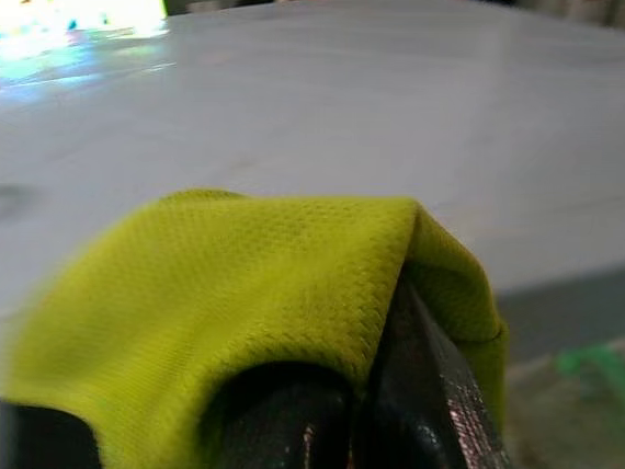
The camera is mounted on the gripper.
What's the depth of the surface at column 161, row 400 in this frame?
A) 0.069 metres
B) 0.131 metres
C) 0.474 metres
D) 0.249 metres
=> A) 0.069 metres
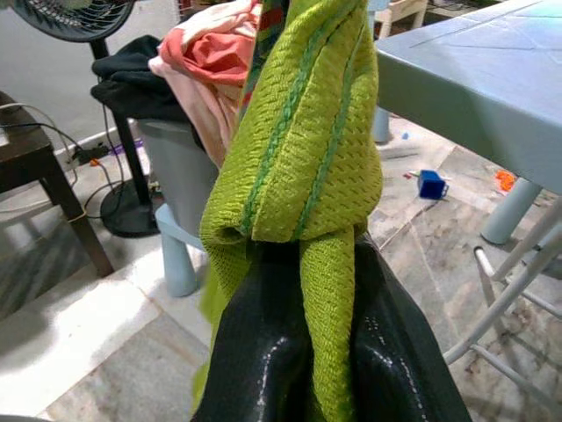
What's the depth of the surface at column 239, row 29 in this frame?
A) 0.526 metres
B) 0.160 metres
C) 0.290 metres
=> A) 0.526 metres
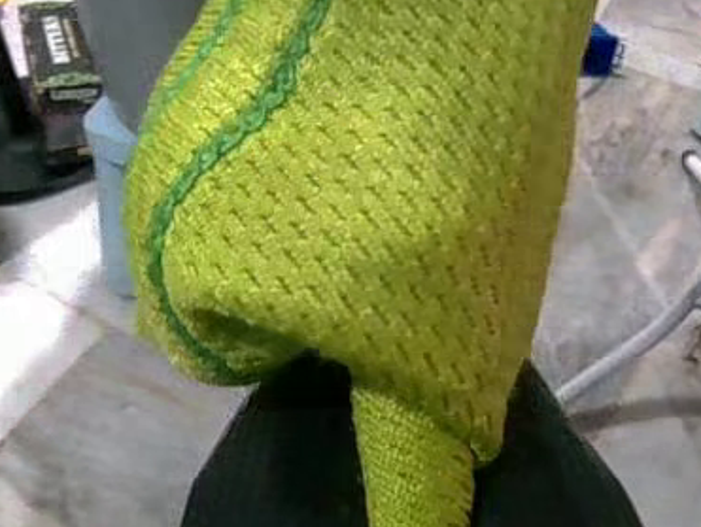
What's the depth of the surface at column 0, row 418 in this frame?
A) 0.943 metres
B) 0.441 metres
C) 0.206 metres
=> A) 0.943 metres
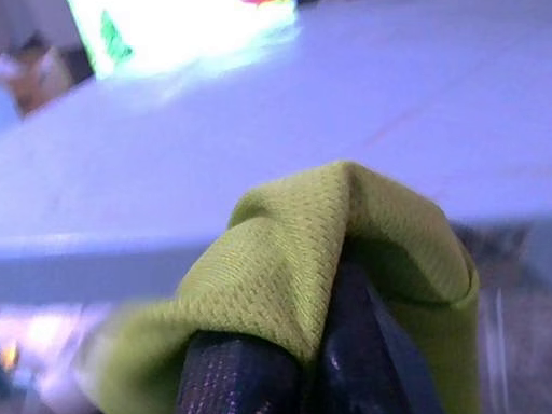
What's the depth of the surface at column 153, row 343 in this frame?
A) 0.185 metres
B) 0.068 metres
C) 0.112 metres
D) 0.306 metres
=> B) 0.068 metres
